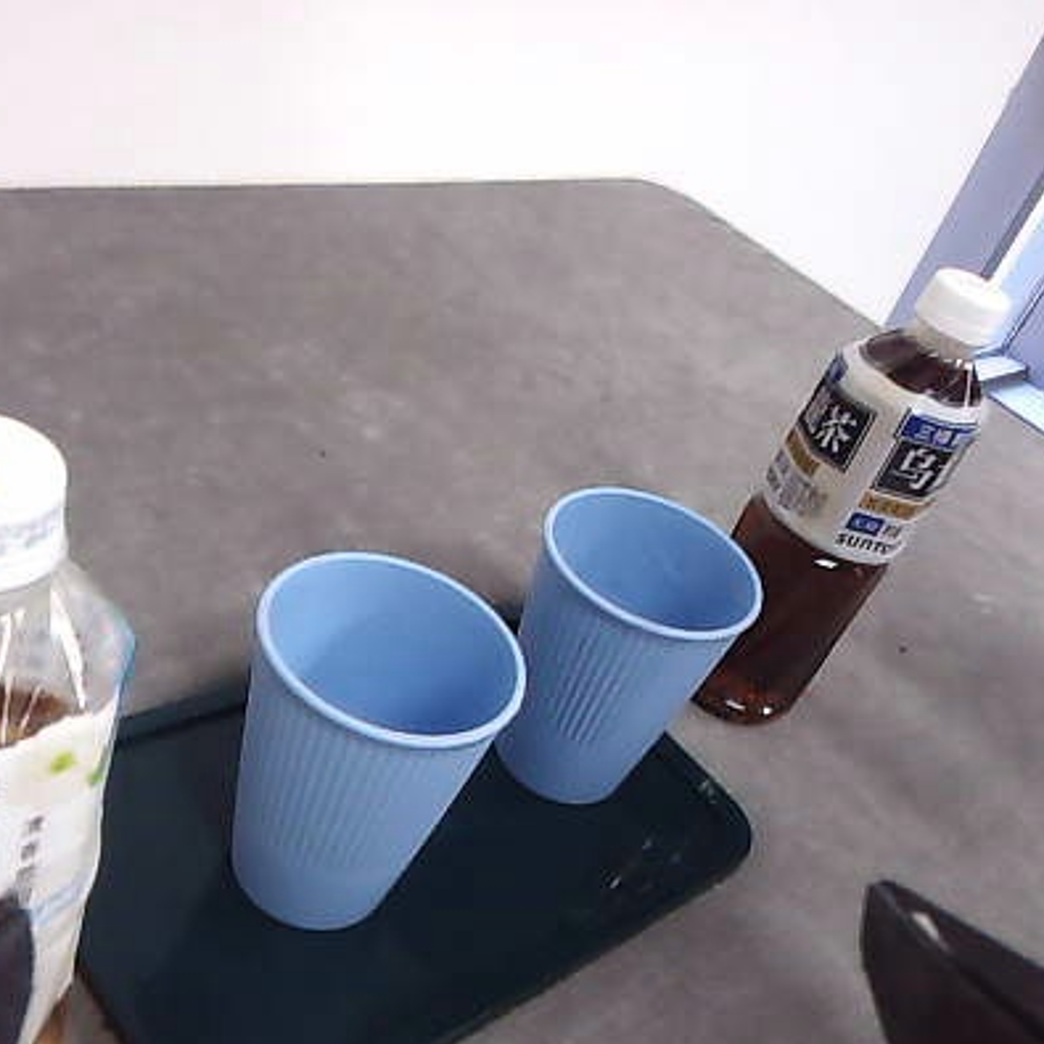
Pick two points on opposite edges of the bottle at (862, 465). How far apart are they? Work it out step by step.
True size: about 21.5 cm
Edges: (711, 709), (979, 278)
Size in pixels = sqrt((979 - 711)^2 + (709 - 278)^2) = 508 px
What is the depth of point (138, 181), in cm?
80.6
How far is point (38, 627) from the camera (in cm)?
22.1
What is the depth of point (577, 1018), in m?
0.415
